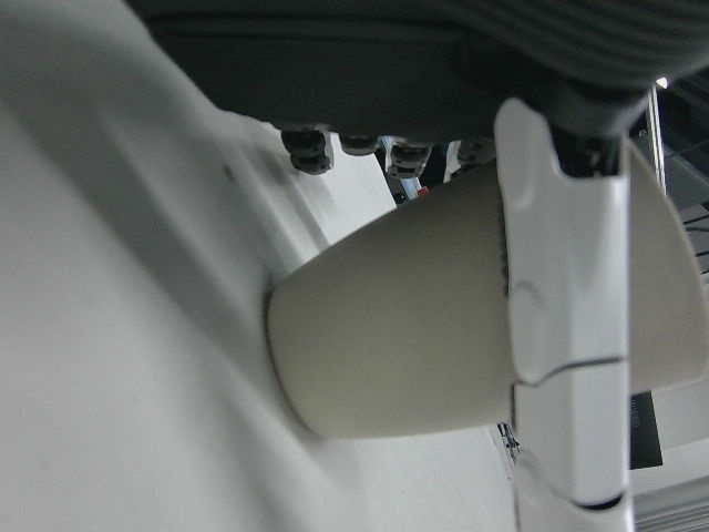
Identify whichever of the surface at (140, 453) and the surface at (305, 180) lies farther from the camera.
Options: the surface at (140, 453) | the surface at (305, 180)

the surface at (305, 180)

Estimate the distance between the camera and the surface at (291, 311).
Options: 57.1 centimetres | 114.8 centimetres | 14.1 centimetres | 28.4 centimetres

14.1 centimetres

Roughly how far is the surface at (209, 193) from the surface at (198, 101) in the actual scene?
Options: 5.9 centimetres | 9.4 centimetres | 15.0 centimetres | 3.7 centimetres

3.7 centimetres

Looking at this photo, what's the depth of the surface at (198, 101)?
Options: 34.1 centimetres | 8.3 centimetres | 16.8 centimetres

16.8 centimetres

distance camera the surface at (209, 193)
Options: 24.3 centimetres | 15.1 centimetres | 63.0 centimetres | 39.2 centimetres

15.1 centimetres

Okay, how far behind the surface at (133, 120) does the surface at (417, 494) sit?
Options: 7.8 centimetres | 12.0 centimetres | 18.4 centimetres | 28.3 centimetres

12.0 centimetres

distance the surface at (291, 311) and the surface at (305, 180)
Options: 13.1 centimetres | 26.7 centimetres

13.1 centimetres

